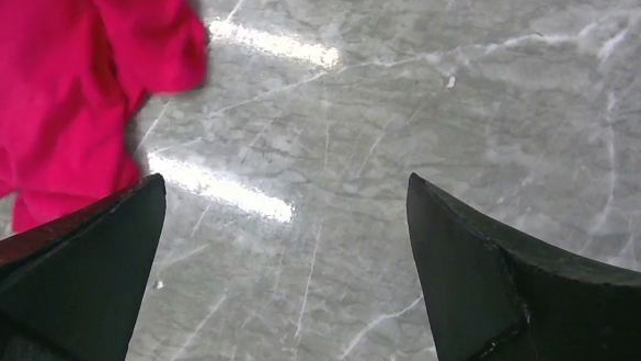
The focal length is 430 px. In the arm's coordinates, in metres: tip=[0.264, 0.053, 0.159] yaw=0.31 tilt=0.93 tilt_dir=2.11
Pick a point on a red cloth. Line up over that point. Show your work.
Red cloth: at (69, 20)
Where the gripper would land: (357, 163)
Gap right in the picture ~ -0.213 m
Gap up in the picture ~ 0.106 m
Picture right, in the arm's axes = (cos(yaw), sin(yaw)) = (cos(0.31), sin(0.31)) = (0.952, 0.305)
Picture up, in the arm's axes = (-sin(yaw), cos(yaw)) = (-0.305, 0.952)
Move = gap right * picture right + gap up * picture up = -0.213 * (0.952, 0.305) + 0.106 * (-0.305, 0.952) = (-0.235, 0.036) m
New position = tip + move = (0.264, 0.053) + (-0.235, 0.036) = (0.029, 0.089) m
Distance to move = sqrt((-0.235)**2 + 0.036**2) = 0.238 m
Lined up already (within 0.02 m)? 0.238 >= 0.02, so no
